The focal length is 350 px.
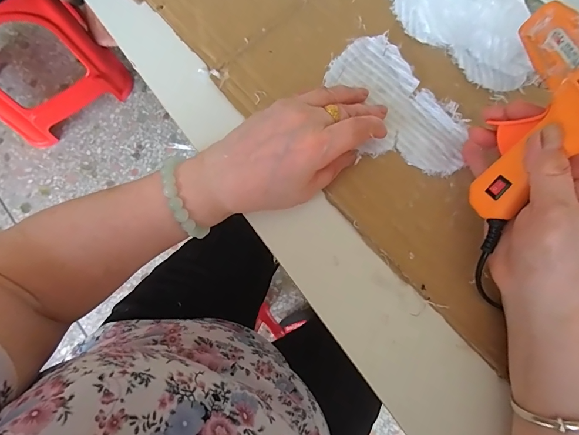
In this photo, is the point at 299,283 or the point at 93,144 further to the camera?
the point at 93,144

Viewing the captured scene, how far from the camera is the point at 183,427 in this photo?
0.682 feet

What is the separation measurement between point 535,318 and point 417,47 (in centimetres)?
24.4

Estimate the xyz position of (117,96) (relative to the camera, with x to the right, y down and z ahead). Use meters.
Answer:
(-0.565, -0.397, 1.153)

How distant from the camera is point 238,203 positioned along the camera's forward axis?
0.255m

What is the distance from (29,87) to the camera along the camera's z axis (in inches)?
46.62

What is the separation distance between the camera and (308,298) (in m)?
0.283

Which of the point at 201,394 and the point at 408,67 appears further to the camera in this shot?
the point at 408,67

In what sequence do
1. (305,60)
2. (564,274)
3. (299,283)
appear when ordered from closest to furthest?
1. (564,274)
2. (299,283)
3. (305,60)

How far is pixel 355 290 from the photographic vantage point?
284 mm

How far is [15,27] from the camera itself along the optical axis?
1.226m

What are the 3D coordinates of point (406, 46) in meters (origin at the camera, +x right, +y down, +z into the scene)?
(0.107, -0.157, 0.321)

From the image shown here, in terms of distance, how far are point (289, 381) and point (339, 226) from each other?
0.559ft

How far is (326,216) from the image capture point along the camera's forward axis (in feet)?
0.967

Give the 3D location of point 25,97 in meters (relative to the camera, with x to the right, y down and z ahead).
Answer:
(-0.885, -0.401, 1.174)

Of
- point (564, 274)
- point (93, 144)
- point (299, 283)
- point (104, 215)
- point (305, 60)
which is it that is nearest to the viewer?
point (564, 274)

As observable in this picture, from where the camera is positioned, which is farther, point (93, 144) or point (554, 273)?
point (93, 144)

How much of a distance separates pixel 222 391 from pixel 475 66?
34.3 centimetres

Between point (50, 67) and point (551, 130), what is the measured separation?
1.481 meters

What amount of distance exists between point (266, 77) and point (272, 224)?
13.2 cm

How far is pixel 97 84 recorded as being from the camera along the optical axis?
107.5 cm

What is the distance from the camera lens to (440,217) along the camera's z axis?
290mm

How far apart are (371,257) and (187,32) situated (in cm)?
26.0
